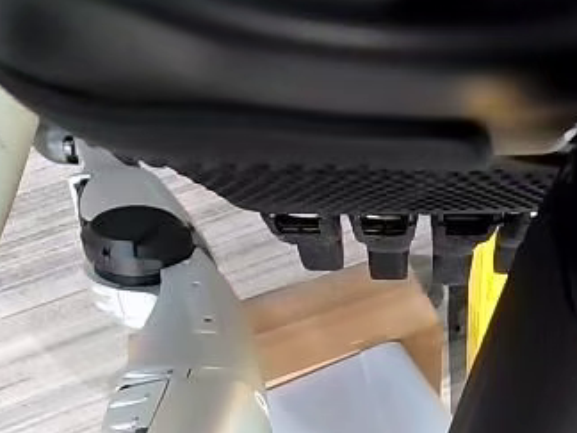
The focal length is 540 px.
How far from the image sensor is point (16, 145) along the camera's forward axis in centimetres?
15.8

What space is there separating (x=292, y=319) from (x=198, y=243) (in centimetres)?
47.1

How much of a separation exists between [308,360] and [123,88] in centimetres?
84.8

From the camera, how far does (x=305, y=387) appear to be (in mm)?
848

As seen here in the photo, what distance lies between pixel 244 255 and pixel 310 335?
0.17 meters

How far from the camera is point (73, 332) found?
0.95 metres

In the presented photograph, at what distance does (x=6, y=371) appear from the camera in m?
0.98

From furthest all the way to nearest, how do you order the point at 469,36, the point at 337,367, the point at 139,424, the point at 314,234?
the point at 337,367 → the point at 139,424 → the point at 314,234 → the point at 469,36

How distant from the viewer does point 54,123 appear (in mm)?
72

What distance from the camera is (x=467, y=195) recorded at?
0.247 feet

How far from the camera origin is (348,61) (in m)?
0.06

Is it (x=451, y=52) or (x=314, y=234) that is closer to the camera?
(x=451, y=52)

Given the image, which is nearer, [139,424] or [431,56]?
[431,56]

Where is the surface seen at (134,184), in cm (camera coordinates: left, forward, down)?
(13.2, 54.9, -2.4)

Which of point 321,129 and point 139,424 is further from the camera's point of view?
point 139,424

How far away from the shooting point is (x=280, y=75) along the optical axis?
0.06 metres

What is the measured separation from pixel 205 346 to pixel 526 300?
351 mm

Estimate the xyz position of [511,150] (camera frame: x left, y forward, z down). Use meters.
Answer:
(-0.026, 0.062, -0.008)

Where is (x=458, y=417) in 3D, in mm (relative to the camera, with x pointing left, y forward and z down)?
(-23, 71, 28)

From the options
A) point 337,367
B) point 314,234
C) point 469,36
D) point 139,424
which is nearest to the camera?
point 469,36

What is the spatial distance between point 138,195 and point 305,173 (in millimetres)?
479

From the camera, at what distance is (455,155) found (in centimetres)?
6.3
